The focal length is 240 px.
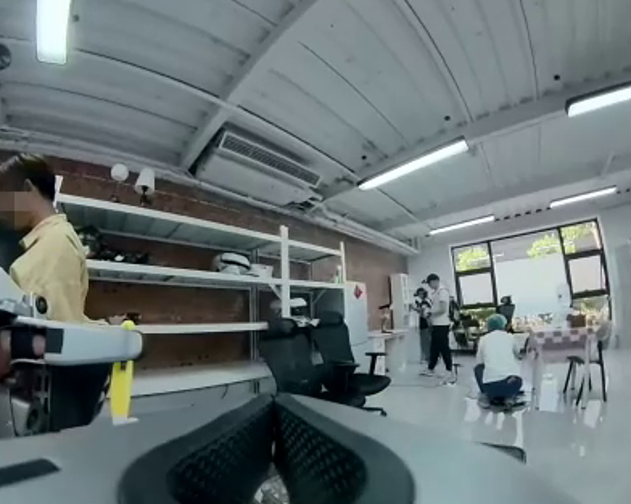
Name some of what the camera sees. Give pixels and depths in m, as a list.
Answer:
- yellow brush [121,392]: 0.138 m

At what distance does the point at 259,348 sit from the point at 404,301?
403.2cm

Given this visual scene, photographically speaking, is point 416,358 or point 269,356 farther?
point 416,358

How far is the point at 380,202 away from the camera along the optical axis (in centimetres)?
406.4

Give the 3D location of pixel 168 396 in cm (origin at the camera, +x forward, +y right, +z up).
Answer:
(176.4, -135.0, -134.7)

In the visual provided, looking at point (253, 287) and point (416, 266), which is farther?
point (416, 266)

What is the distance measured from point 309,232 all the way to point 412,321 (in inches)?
124.67

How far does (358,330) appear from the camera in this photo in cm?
309.5

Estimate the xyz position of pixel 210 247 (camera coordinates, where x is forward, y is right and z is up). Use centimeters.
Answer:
(242.0, -111.3, 6.5)

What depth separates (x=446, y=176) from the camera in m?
3.225

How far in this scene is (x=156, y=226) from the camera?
1.740m

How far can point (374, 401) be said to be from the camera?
2.586m

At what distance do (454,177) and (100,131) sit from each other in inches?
170.84

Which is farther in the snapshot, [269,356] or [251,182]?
[251,182]

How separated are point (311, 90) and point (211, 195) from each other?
5.083ft

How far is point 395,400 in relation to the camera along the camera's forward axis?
263.3 centimetres

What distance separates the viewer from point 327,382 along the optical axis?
2.022m

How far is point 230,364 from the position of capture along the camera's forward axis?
2.165 m
